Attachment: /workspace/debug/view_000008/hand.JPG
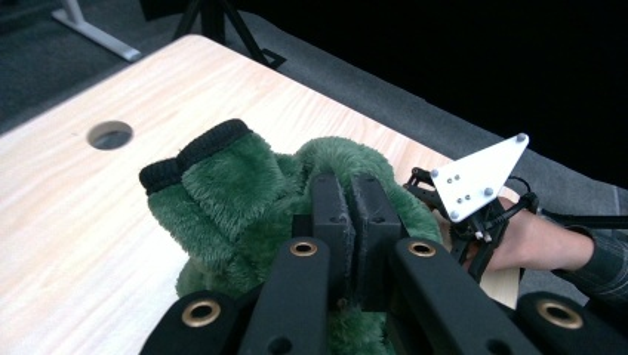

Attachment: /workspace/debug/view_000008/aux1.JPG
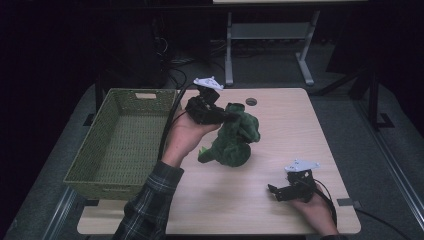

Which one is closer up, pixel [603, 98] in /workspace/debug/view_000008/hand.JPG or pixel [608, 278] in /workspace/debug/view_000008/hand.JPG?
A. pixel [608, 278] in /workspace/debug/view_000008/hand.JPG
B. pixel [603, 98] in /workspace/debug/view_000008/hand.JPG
A
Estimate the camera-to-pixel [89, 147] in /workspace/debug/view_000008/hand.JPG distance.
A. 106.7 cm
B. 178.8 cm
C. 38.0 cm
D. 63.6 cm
C
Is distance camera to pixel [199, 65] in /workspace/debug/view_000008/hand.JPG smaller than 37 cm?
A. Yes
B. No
B
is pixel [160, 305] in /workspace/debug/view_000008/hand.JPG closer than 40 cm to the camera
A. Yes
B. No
A
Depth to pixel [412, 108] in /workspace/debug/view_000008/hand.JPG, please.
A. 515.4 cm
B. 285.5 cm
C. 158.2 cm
C
